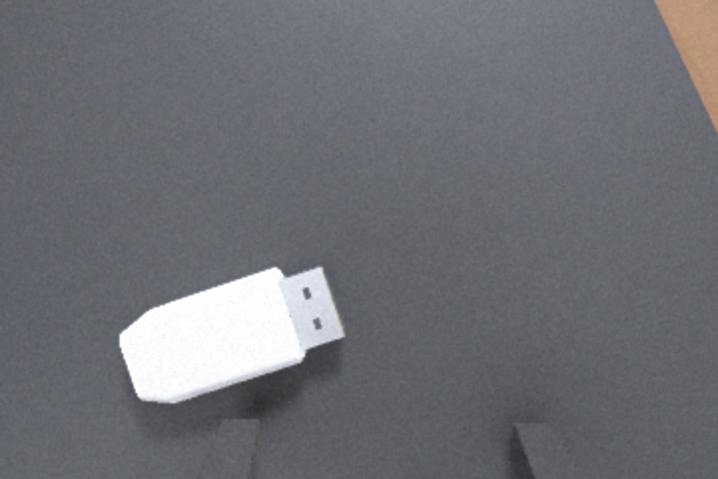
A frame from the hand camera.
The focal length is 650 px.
How much should the hand move in the plane at right angles to the fingers to point right at the plug?
A. right: 3 cm; down: 2 cm B. left: 3 cm; up: 2 cm C. left: 3 cm; down: 2 cm D. right: 3 cm; up: 2 cm
Answer:
B.
Q: lateral offset of the spot at pixel column 581, row 194 from the end effector's fingertips.
A. left: 4 cm B. right: 4 cm
Answer:
B.
Teleop check: in the wrist view, should I jog up or down to line up with the spot at pixel column 581, row 194, and how far?
A. down: 5 cm B. up: 5 cm
Answer:
B.
